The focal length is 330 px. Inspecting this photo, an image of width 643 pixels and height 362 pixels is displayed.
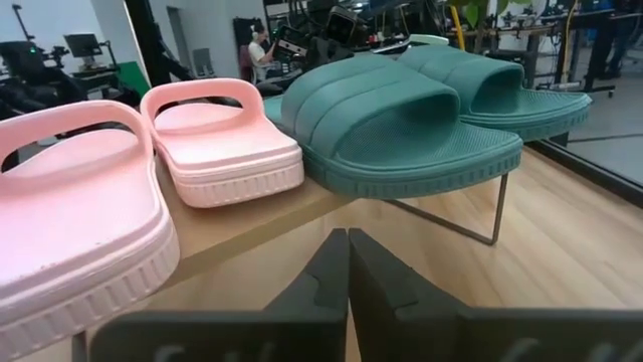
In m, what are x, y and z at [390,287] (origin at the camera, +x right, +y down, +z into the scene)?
(0.015, 0.021, 0.067)

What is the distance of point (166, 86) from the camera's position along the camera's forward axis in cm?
25.9

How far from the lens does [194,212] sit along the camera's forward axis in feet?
0.607

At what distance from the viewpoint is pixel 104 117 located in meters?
0.202

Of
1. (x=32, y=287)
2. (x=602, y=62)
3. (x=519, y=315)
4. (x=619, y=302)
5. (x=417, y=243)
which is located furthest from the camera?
(x=602, y=62)

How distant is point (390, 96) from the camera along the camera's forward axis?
0.193 metres

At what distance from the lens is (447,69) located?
0.240 metres

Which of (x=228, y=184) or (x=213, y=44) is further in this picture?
(x=213, y=44)

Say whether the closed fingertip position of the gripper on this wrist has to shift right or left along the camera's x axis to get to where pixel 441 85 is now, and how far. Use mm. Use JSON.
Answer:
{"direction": "right", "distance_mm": 66}

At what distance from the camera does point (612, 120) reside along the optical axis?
9.936 feet

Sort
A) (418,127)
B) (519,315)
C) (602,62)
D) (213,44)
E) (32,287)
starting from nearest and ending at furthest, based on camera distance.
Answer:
(519,315), (32,287), (418,127), (602,62), (213,44)

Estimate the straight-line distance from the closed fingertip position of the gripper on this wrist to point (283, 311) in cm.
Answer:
5.7

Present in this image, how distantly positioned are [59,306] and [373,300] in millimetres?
106

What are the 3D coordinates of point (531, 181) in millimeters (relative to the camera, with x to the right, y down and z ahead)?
(320, -3, 485)

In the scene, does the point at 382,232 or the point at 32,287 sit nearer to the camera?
the point at 32,287

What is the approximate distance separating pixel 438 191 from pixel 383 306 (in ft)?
0.353

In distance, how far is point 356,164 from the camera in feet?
0.580

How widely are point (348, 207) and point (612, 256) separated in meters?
0.296

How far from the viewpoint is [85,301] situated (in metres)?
0.112

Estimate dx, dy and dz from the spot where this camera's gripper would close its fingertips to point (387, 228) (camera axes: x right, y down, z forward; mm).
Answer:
(76, 39, 303)

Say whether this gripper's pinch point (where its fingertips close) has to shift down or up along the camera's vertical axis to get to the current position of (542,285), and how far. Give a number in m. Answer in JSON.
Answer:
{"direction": "down", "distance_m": 0.076}

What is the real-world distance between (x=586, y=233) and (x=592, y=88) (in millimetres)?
4584

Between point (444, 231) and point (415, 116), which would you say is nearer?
point (415, 116)

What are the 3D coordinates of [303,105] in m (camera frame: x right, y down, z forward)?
(-0.010, -0.051, 0.213)

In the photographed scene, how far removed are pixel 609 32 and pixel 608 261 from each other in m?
4.601

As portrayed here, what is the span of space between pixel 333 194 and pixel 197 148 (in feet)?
0.295

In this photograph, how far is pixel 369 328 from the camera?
78 mm
